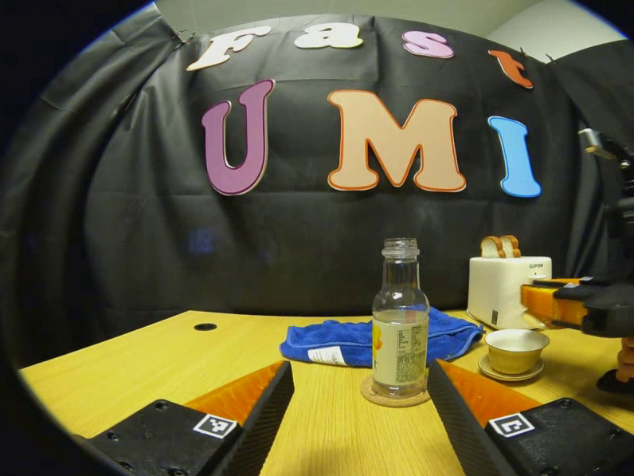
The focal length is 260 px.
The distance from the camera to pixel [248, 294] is 663 millimetres.
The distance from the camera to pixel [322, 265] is 638 millimetres.
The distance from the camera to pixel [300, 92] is 610 millimetres.
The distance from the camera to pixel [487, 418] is 59 millimetres.
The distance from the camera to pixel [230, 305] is 667 millimetres.
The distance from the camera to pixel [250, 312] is 664 millimetres.
